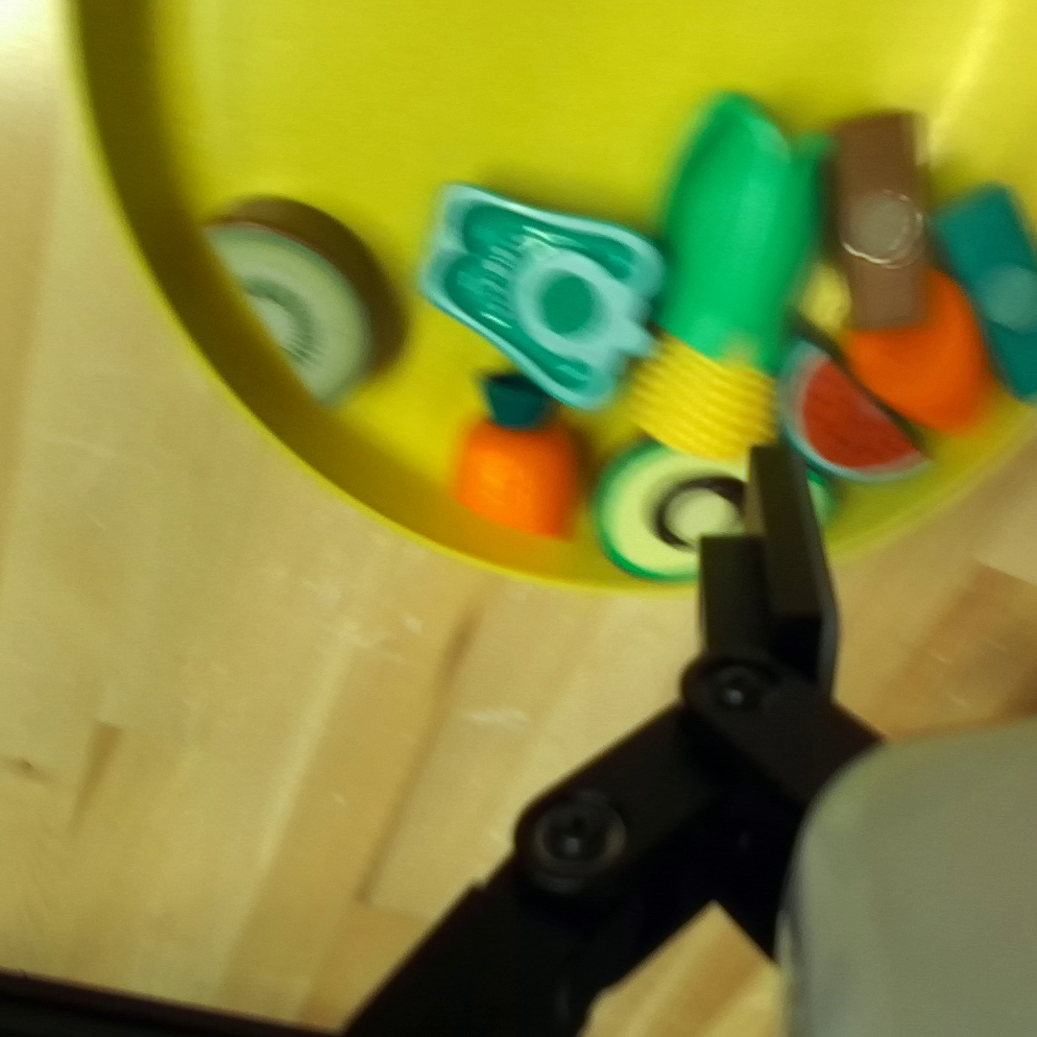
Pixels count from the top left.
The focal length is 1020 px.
which one closer to camera, the watermelon wedge near (849,418) or the toy corn near (736,230)?
toy corn
Hey, how wide's the toy carrot near (518,477)? Report lengths in cm. Digits only.
3.2
